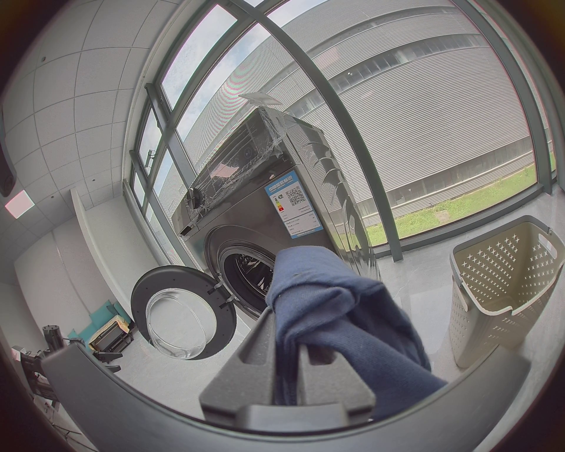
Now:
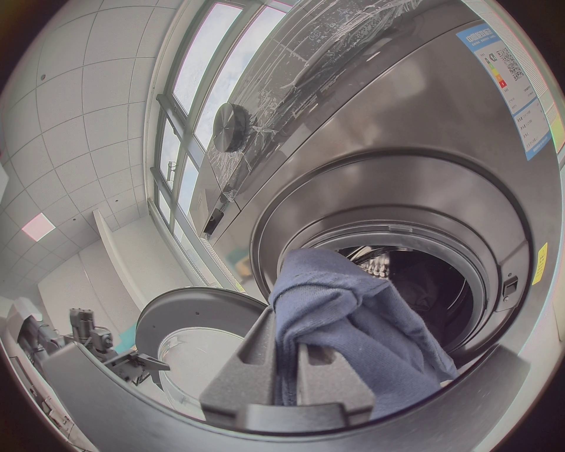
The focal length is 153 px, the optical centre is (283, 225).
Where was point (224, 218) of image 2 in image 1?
[191, 230]
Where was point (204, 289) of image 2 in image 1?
[177, 266]
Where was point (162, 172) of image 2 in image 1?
[141, 157]
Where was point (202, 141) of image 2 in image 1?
[182, 137]
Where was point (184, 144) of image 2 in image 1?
[165, 137]
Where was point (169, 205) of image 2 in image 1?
[144, 190]
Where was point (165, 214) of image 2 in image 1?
[139, 197]
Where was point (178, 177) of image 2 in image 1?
[156, 165]
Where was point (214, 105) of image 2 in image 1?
[196, 108]
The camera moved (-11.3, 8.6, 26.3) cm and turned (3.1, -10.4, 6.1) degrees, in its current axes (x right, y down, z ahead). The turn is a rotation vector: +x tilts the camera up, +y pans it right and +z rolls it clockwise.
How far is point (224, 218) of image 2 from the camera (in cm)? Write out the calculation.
Same point in image 1: (191, 230)
Lens distortion: too large to triangulate
Depth ≈ 26.2 cm
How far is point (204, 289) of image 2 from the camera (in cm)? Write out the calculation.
Same point in image 1: (177, 266)
Lens distortion: too large to triangulate
Depth ≈ 28.7 cm
